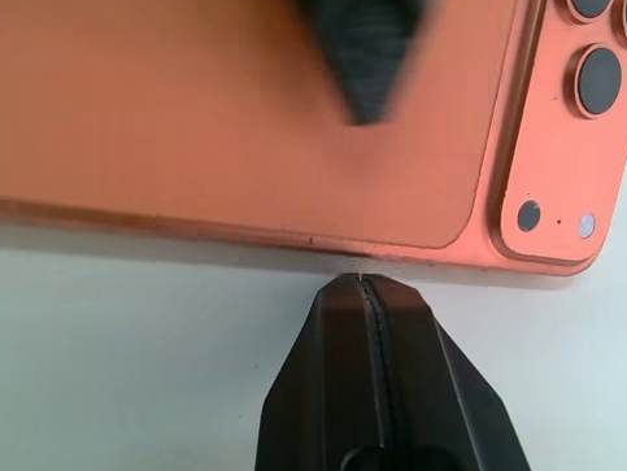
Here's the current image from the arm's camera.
The camera sees the point at (278, 408) at a depth of 2.5 inches.
Looking through the camera, the point at (319, 210) is about 3.6 inches away.
Going straight from the point at (278, 408) to the point at (144, 267) covers 1.5 inches.
The nearer to the camera, of the point at (506, 243) and the point at (74, 431), is the point at (74, 431).
The point at (592, 280) appears at a camera distance of 5.6 inches.
In camera coordinates, the point at (44, 427) has a depth of 3.1 inches.
